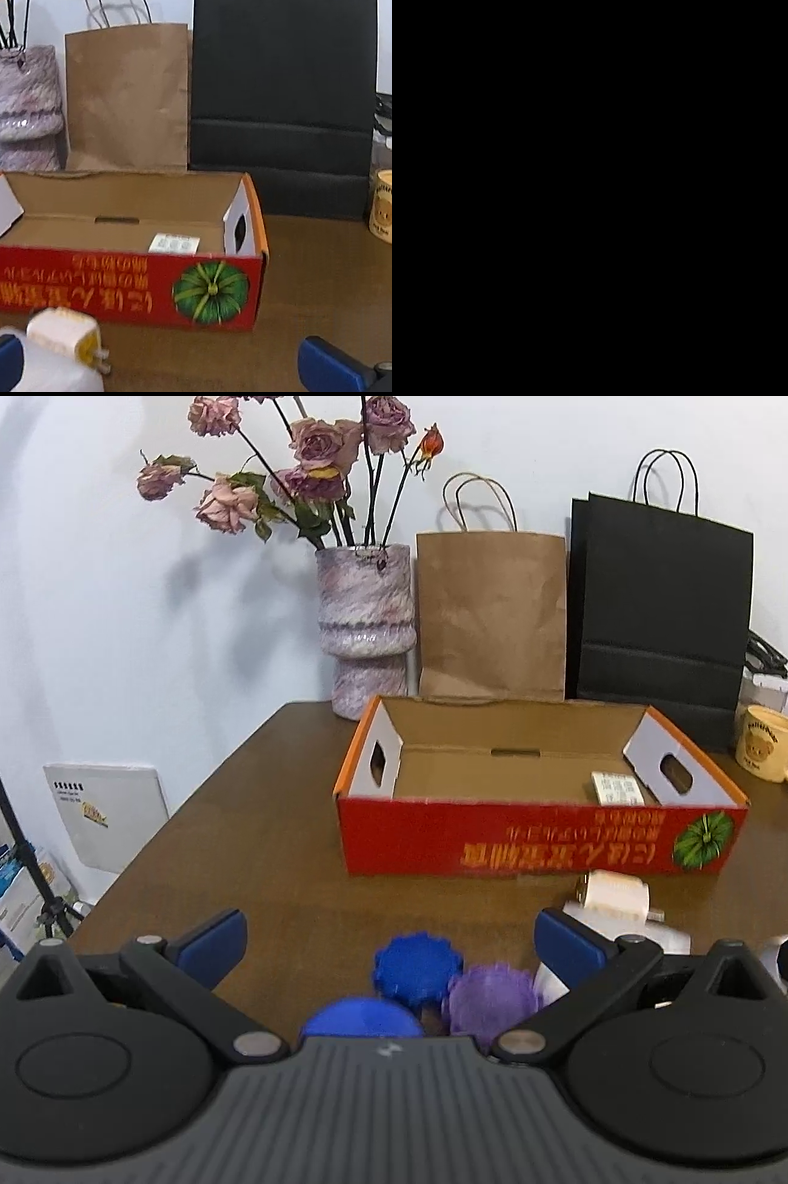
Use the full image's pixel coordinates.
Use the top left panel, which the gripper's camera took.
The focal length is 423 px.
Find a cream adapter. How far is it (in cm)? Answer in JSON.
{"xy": [65, 332], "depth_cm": 27.0}
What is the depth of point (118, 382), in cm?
28.1
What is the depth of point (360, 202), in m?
0.542
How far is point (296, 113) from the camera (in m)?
0.523
